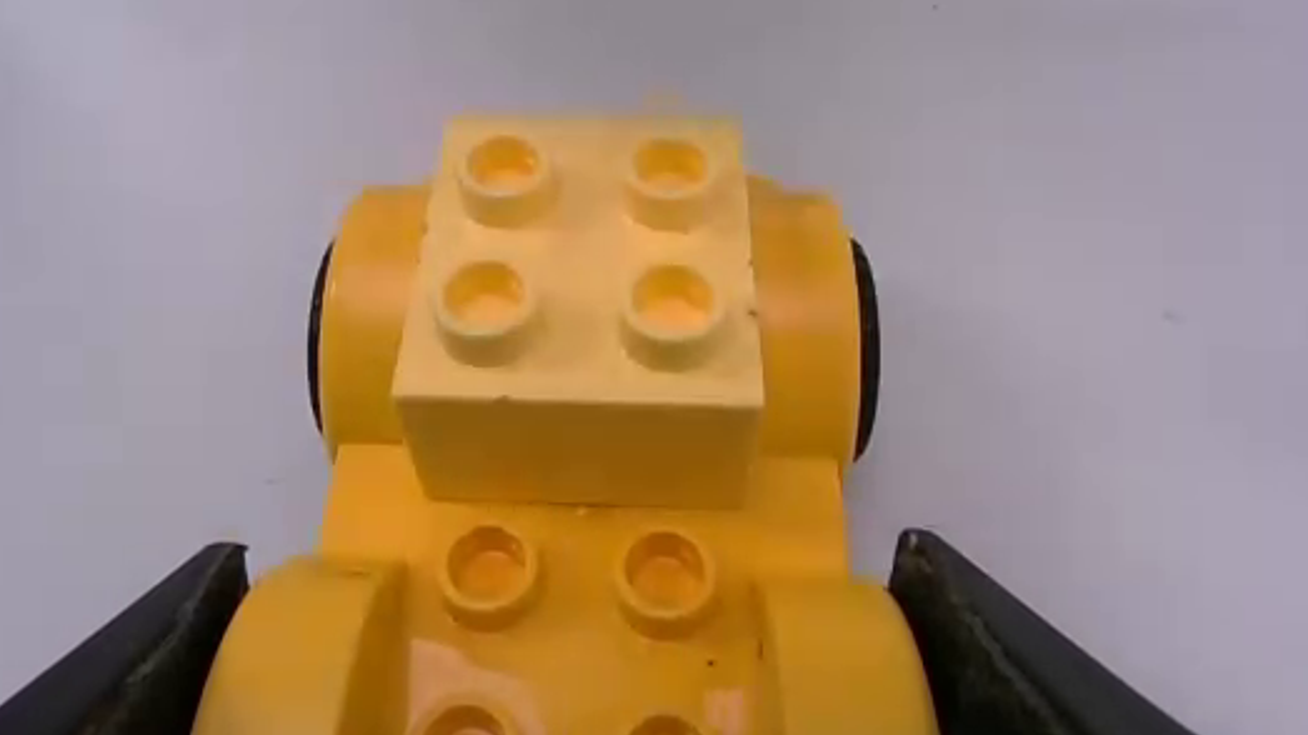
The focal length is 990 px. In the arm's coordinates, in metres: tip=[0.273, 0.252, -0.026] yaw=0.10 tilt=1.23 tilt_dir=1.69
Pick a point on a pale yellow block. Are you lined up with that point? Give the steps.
Pale yellow block: pixel (576, 436)
Spot straight below the gripper: (573, 596)
Error right in the image ≈ 0.001 m
Error up in the image ≈ 0.006 m
Image right, in the arm's axes = (cos(yaw), sin(yaw)) = (cos(0.10), sin(0.10)) = (0.995, 0.100)
Image up, in the arm's axes = (-sin(yaw), cos(yaw)) = (-0.100, 0.995)
Move = error right × image right + error up × image up = 0.001 × (0.995, 0.100) + 0.006 × (-0.100, 0.995) = (0.000, 0.006) m
Target = tip + move = (0.273, 0.252) + (0.000, 0.006) = (0.273, 0.258) m
Distance to move = √(0.000² + 0.006²) = 0.006 m
Lined up (within 0.02 m)? 0.006 < 0.02, so yes
